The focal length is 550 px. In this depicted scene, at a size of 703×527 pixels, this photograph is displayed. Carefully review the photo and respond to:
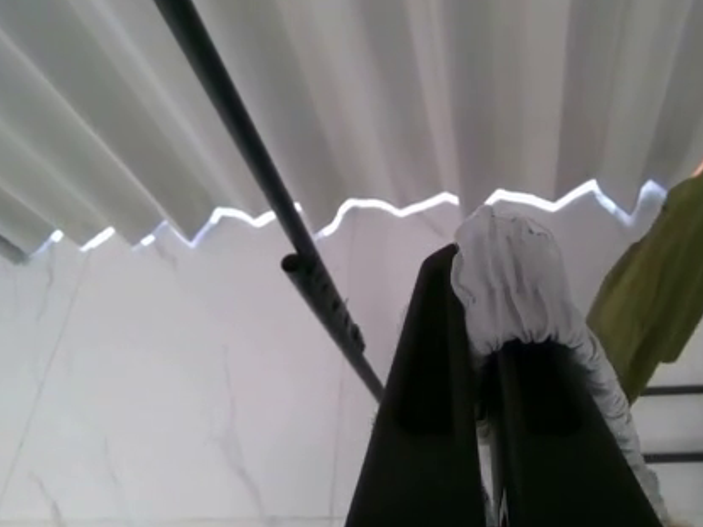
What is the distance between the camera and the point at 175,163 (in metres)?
1.48

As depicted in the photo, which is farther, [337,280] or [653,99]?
[337,280]

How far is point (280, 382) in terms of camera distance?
4.454 feet

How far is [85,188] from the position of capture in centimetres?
151.1

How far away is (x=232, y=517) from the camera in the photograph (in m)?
1.21

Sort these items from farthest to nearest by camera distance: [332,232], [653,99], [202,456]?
[332,232] > [202,456] > [653,99]

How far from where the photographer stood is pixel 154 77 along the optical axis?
1.21m

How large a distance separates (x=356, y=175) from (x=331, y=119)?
0.680 feet

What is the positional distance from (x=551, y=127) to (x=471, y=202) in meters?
0.29

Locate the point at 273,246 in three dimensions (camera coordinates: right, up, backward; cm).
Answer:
(-21.1, 4.6, -158.5)

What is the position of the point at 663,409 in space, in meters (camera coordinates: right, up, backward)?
(0.674, -0.315, -1.087)

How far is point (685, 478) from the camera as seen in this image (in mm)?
1013

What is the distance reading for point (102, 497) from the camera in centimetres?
130.0

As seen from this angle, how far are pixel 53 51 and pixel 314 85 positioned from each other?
0.51 m

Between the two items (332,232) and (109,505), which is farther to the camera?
(332,232)

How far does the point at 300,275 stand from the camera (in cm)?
60.8

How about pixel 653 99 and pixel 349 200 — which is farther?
pixel 349 200

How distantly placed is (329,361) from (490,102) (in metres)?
0.72

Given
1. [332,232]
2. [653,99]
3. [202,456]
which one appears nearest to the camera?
[653,99]

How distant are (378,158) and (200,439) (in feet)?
2.66

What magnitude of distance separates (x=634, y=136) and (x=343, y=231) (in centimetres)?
79.3

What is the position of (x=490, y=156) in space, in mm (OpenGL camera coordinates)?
(350, 265, -1332)

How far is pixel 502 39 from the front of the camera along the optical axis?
105.4 centimetres
